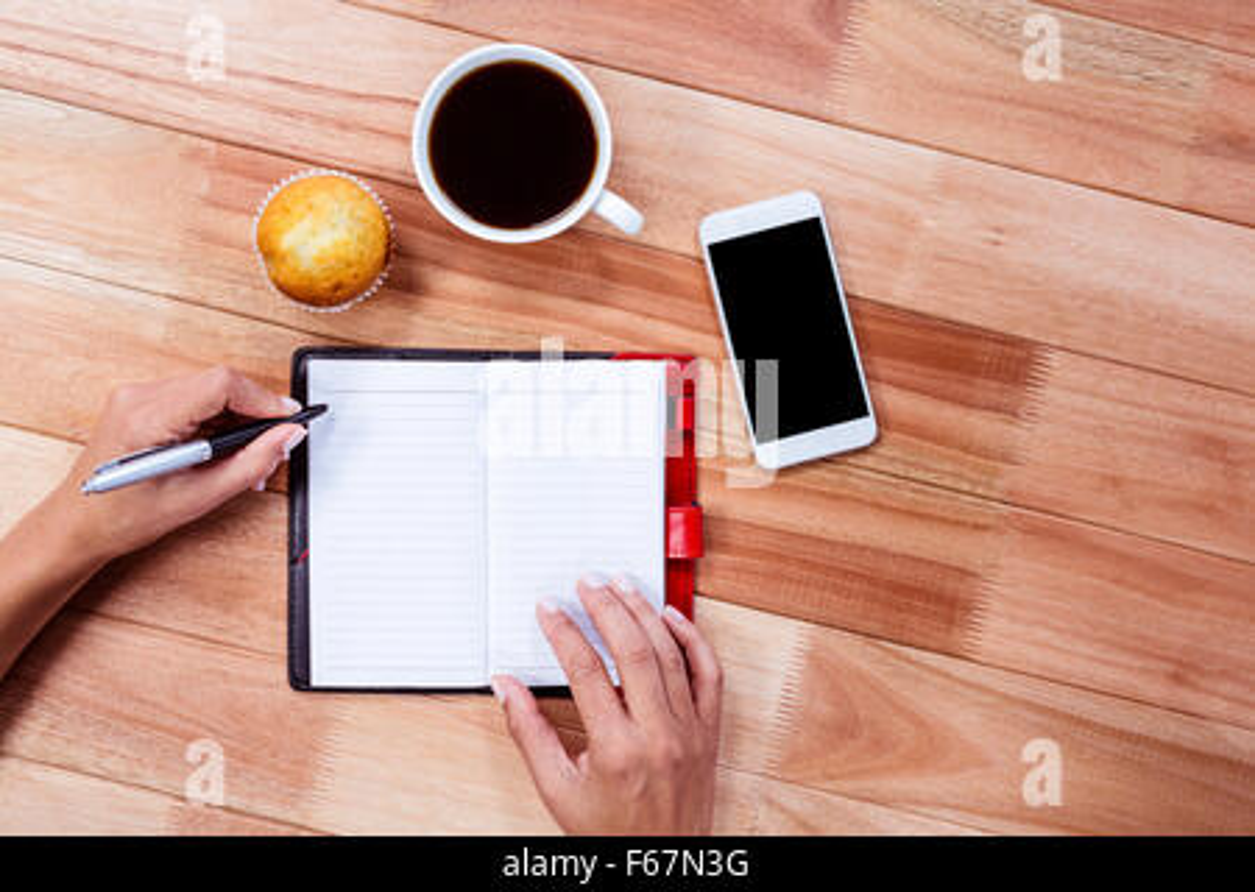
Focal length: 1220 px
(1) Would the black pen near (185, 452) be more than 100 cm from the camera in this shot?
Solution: no
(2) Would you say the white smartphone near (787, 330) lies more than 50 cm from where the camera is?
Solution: yes
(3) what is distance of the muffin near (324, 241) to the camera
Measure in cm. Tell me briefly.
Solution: The camera is 59 cm from the muffin near (324, 241).
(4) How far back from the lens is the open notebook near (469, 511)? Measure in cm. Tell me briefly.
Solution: Its depth is about 66 cm.
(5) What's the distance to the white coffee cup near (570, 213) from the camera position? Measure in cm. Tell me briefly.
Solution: It's about 60 cm away.
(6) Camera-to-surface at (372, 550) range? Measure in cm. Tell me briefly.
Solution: It's roughly 65 cm from the lens.
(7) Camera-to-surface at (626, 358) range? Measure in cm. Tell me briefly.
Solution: Roughly 65 cm from the viewpoint.
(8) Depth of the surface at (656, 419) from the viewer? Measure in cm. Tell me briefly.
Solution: About 65 cm.
